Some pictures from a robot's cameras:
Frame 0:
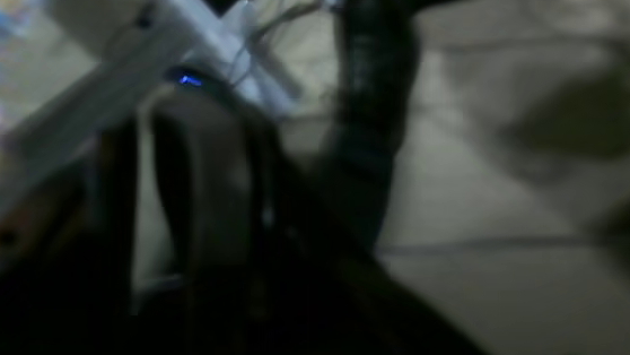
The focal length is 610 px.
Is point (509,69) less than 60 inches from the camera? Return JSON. {"value": true}
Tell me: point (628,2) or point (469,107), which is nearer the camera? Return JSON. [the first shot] {"value": "point (628,2)"}
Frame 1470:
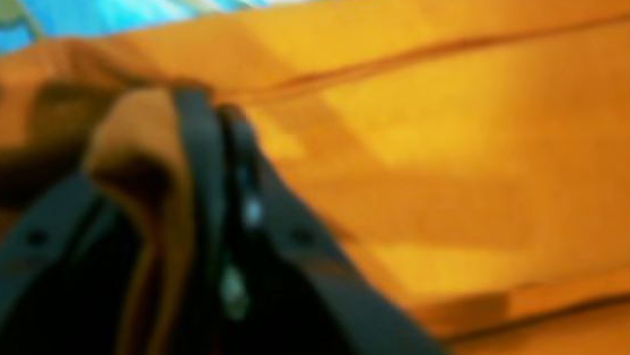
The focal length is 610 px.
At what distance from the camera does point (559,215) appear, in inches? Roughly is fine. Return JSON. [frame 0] {"value_in": 37}
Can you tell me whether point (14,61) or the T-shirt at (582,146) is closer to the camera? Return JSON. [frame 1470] {"value": "point (14,61)"}
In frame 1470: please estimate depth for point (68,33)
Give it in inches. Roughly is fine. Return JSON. {"value_in": 4}
